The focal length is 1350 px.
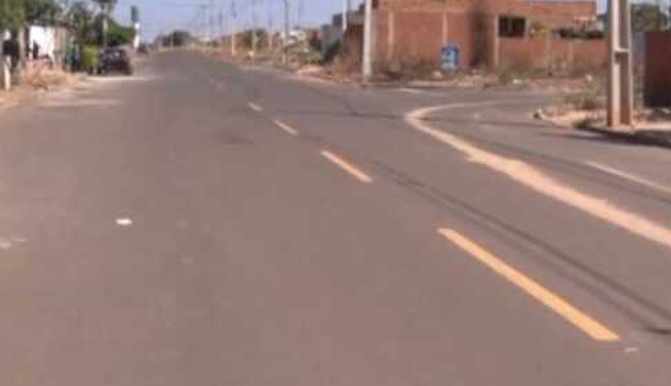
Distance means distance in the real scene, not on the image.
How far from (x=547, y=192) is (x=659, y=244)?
426 cm

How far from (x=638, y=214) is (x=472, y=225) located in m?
2.25

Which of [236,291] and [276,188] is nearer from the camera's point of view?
[236,291]

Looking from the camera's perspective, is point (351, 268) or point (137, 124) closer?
point (351, 268)

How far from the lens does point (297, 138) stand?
24.5 metres

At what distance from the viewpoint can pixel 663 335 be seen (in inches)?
320

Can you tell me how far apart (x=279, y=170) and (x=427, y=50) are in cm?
6070

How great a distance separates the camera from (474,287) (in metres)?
9.61

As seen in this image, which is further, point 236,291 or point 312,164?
point 312,164

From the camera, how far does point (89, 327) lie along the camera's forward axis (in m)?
8.15

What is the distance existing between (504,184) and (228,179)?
11.3ft

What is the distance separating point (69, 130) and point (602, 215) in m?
14.7

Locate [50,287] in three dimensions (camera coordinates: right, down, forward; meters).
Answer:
(-2.00, 0.66, 9.46)

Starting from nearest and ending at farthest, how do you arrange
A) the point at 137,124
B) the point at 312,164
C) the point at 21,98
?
the point at 312,164, the point at 137,124, the point at 21,98

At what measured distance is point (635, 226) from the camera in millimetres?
13105

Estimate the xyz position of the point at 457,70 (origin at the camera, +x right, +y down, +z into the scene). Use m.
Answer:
(6.23, -6.24, 68.74)

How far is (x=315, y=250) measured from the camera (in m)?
11.2

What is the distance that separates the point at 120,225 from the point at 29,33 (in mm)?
60323

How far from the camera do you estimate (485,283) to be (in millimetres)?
9772

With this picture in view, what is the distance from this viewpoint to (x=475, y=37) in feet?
259

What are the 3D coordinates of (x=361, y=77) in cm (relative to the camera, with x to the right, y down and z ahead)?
(131, -595, 6940)

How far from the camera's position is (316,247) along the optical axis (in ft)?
37.1

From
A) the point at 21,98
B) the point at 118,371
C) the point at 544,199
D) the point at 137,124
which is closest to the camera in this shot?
the point at 118,371
